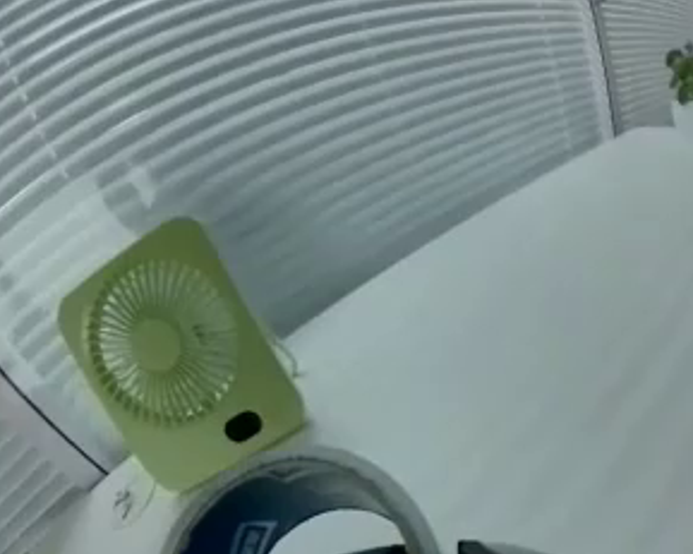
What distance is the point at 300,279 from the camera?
36.0 cm

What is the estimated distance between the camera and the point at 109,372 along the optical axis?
0.206 m

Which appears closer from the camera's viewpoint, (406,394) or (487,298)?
(406,394)

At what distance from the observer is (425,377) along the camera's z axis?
0.677ft

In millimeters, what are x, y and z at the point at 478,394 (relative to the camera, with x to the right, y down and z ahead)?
(70, 62, 176)

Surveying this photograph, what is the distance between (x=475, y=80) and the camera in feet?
1.328

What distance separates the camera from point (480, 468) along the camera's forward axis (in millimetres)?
137

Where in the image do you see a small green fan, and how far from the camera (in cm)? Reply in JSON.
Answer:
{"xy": [171, 356], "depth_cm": 20.9}

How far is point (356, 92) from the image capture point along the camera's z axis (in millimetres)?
352

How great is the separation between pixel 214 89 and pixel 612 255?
1.119 ft

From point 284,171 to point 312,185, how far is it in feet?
0.098

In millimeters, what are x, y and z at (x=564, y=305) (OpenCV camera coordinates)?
(140, 13, 208)

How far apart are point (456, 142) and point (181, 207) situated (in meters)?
0.297

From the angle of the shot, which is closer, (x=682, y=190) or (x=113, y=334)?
(x=113, y=334)

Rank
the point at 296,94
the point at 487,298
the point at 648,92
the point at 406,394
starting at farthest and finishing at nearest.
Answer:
1. the point at 648,92
2. the point at 296,94
3. the point at 487,298
4. the point at 406,394

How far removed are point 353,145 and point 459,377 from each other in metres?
0.258

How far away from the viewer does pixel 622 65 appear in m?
0.522

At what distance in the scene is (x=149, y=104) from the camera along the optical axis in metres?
0.278
